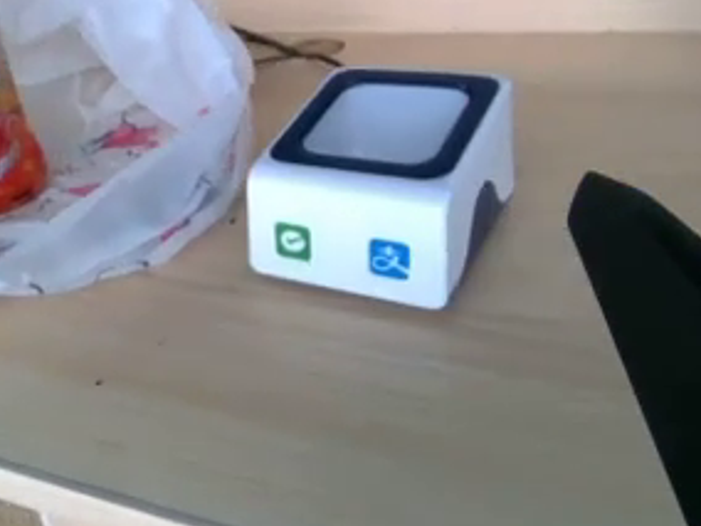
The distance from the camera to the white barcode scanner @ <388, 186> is 354 mm.
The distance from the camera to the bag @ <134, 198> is 413 mm.
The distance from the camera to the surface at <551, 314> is 373 mm.
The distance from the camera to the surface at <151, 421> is 329 mm.
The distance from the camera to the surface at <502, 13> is 664 mm.
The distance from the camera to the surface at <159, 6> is 541 mm.
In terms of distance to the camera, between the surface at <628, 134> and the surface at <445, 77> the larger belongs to the surface at <628, 134>.
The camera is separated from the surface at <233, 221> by 444 mm.
